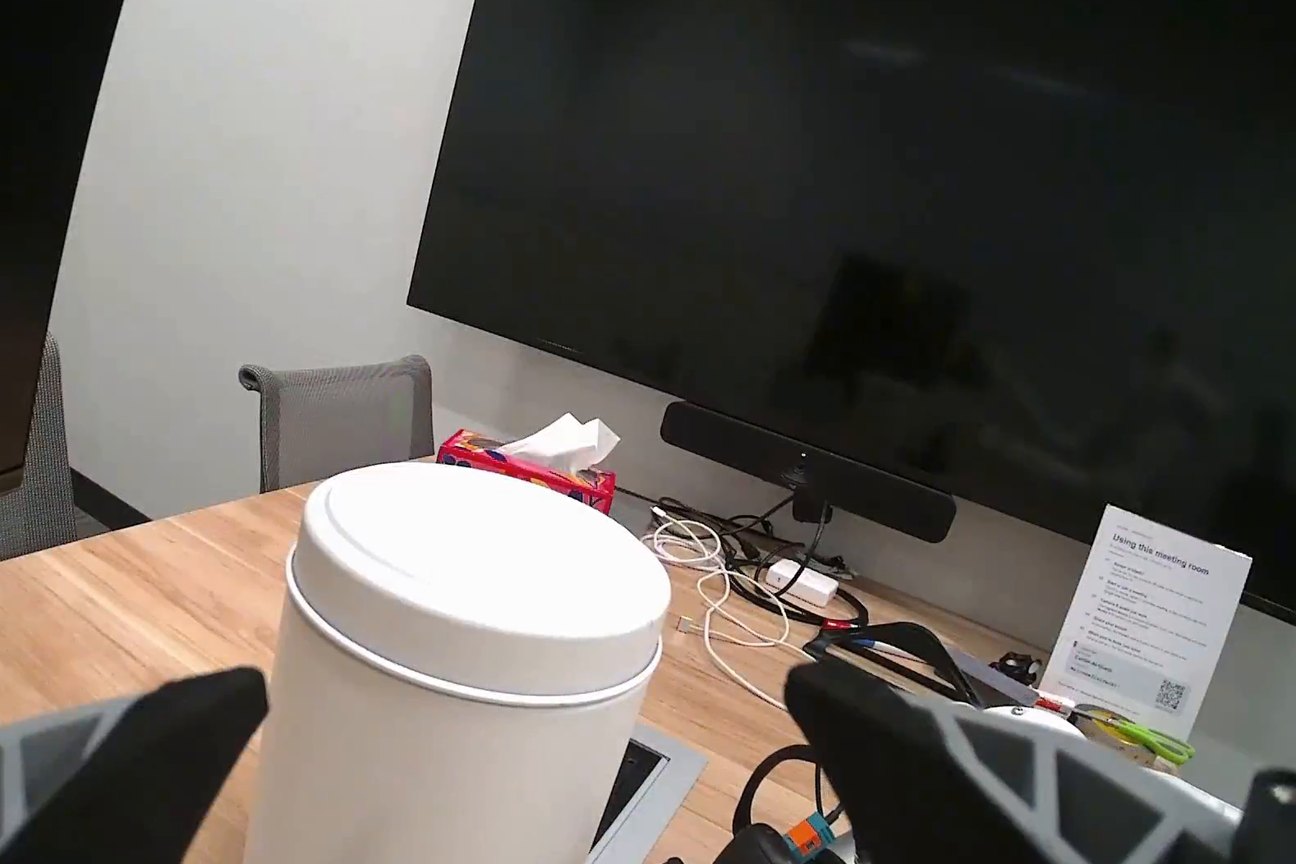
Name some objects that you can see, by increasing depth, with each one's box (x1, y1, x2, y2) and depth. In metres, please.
1. white paper sign: [1041, 506, 1251, 739]; 0.981 m
2. red tissue box: [437, 430, 617, 514]; 1.020 m
3. black soundbar: [661, 401, 957, 543]; 1.131 m
4. white power adapter: [764, 558, 837, 609]; 1.145 m
5. gray mesh chair: [238, 355, 434, 492]; 1.146 m
6. white cable: [642, 508, 792, 711]; 1.253 m

